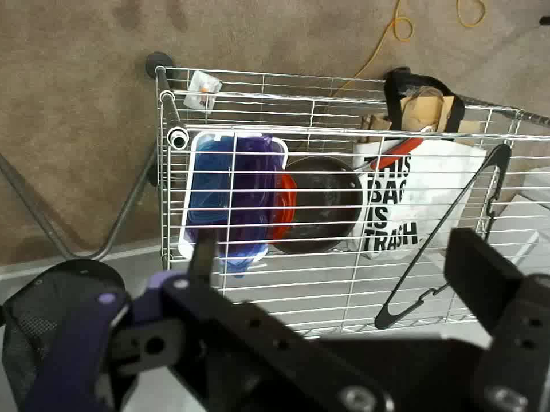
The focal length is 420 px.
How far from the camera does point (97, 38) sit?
1.361m

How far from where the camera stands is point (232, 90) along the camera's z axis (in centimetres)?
154.8

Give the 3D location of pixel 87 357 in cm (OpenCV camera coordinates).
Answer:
(-3.9, 3.2, 8.6)

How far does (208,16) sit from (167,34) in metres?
0.154

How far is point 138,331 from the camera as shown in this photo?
0.109 meters

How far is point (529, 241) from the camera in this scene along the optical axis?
1.769 meters

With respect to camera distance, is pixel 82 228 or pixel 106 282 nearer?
pixel 106 282

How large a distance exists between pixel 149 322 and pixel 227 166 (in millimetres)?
701

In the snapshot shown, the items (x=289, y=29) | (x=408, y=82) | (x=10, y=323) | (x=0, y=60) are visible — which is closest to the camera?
(x=10, y=323)

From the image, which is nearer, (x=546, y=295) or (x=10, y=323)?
(x=546, y=295)

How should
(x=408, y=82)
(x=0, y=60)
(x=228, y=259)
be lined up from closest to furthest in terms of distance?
(x=228, y=259), (x=408, y=82), (x=0, y=60)

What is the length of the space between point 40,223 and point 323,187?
3.292ft

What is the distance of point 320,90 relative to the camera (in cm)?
164.1

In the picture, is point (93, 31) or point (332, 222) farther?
point (93, 31)

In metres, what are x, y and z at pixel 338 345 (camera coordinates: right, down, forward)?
(0.014, 0.032, 0.096)

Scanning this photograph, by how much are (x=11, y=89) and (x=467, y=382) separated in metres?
1.615

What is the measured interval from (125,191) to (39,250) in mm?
409

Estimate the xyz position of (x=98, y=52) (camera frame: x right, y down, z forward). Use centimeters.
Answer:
(-59.1, -51.4, 138.1)

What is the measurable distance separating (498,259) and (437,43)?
179.4 centimetres

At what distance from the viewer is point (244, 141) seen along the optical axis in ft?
2.585

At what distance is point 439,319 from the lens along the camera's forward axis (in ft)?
2.863

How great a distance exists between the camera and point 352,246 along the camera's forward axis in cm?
101.5

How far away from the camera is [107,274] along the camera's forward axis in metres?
0.669
